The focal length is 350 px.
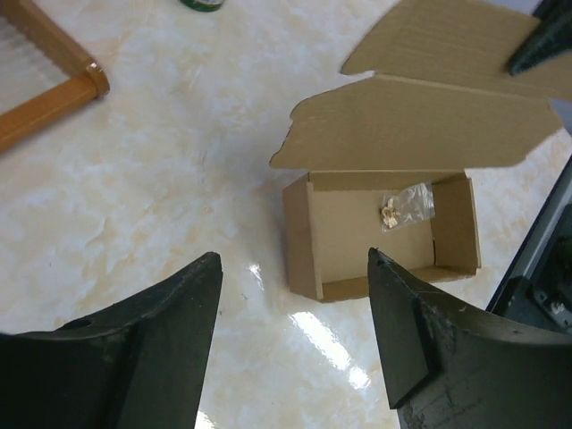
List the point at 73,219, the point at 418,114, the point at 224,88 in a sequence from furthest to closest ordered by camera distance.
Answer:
the point at 224,88
the point at 73,219
the point at 418,114

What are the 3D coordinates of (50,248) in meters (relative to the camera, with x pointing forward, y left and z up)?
(0.257, 0.178, -0.024)

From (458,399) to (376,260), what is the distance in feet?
0.22

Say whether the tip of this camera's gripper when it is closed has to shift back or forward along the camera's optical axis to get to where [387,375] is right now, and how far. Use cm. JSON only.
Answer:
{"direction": "back", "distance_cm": 3.2}

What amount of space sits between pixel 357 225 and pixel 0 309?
29.3cm

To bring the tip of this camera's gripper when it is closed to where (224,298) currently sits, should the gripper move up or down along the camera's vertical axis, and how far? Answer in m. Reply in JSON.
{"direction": "down", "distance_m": 0.050}

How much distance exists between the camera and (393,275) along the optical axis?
11.1 cm

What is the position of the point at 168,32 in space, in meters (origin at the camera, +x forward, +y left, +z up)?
(0.362, 0.128, 0.191)

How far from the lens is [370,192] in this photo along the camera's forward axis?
36.4 cm

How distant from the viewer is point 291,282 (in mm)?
300

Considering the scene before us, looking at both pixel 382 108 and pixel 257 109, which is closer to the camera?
pixel 382 108

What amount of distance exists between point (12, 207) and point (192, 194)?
13.2 cm

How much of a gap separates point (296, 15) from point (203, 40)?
0.14m

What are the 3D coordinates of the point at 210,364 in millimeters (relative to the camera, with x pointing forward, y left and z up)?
(268, 62, -115)

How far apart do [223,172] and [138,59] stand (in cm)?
14.2

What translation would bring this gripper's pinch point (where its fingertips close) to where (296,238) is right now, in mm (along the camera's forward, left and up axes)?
(139, -4, 0)

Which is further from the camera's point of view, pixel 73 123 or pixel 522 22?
pixel 73 123

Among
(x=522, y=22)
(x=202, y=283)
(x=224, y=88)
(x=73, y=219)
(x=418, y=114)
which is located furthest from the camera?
(x=224, y=88)

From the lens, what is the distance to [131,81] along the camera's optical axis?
328mm

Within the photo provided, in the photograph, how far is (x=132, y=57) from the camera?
33.7cm

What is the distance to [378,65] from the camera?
0.623ft

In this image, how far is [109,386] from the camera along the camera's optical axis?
6.2 cm

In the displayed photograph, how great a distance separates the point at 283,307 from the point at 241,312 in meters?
0.04

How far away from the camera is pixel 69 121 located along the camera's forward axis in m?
0.29

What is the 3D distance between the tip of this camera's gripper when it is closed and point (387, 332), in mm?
50

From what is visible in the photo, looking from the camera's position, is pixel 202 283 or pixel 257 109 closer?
pixel 202 283

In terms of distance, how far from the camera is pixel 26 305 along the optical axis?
24.0 cm
